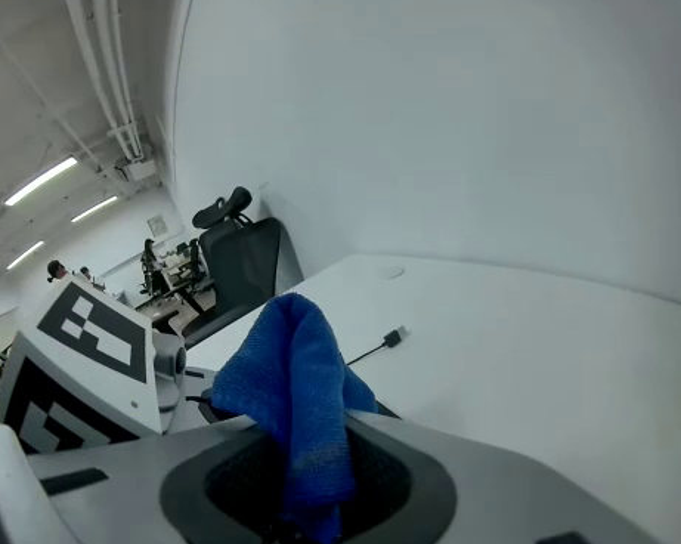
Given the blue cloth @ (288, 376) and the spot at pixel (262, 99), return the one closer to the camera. The blue cloth @ (288, 376).
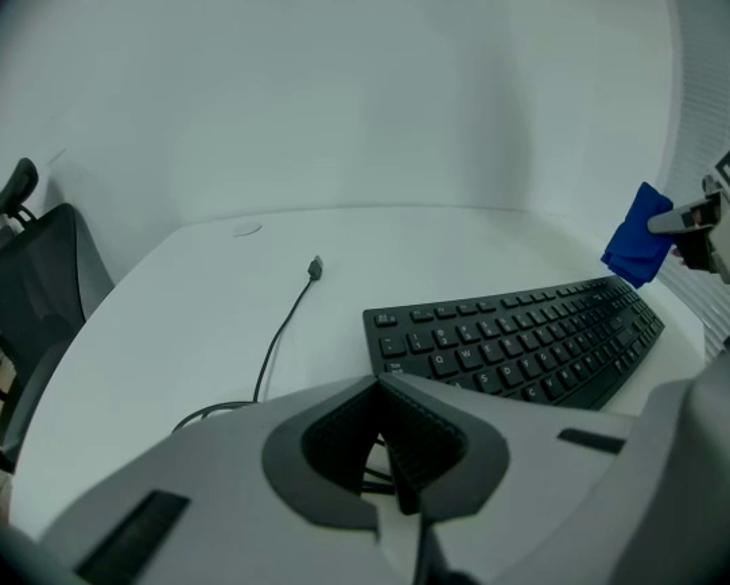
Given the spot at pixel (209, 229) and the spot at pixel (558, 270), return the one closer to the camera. The spot at pixel (558, 270).
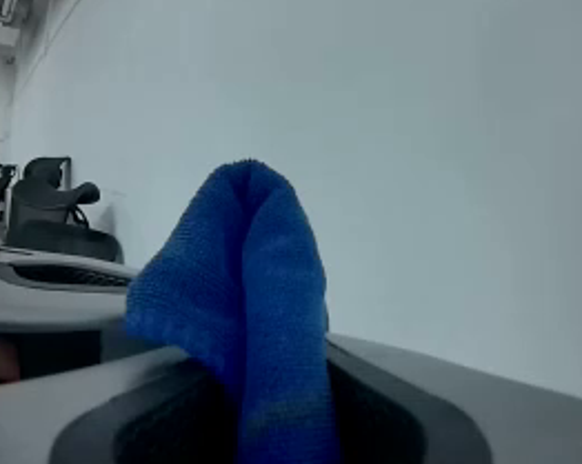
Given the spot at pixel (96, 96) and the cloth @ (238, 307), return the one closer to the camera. The cloth @ (238, 307).
